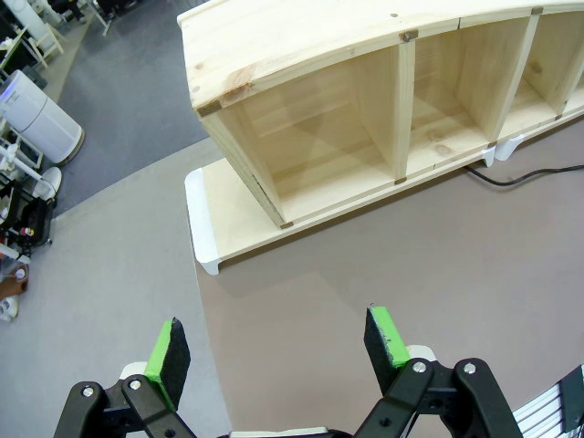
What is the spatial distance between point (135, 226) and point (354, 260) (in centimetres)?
163.7

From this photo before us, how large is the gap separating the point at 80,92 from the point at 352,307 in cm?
346.2

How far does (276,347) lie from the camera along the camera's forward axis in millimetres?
496

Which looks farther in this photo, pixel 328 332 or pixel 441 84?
pixel 441 84

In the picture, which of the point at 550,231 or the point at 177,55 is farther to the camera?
the point at 177,55

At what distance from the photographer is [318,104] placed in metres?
0.55

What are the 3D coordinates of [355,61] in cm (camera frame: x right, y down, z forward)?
(9.8, -24.9, 46.0)

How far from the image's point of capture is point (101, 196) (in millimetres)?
1989

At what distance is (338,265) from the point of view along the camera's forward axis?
524mm

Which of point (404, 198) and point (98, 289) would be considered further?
point (98, 289)

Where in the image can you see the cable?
(542,171)

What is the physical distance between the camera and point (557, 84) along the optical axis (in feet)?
1.37

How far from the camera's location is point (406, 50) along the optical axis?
0.28 metres

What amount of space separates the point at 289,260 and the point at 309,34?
1.198 ft

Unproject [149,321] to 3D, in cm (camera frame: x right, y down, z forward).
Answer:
(-72.6, 49.8, 153.1)

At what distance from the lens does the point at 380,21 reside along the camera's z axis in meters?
0.26

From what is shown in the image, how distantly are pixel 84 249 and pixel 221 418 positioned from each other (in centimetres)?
139.0

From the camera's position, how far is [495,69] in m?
0.37
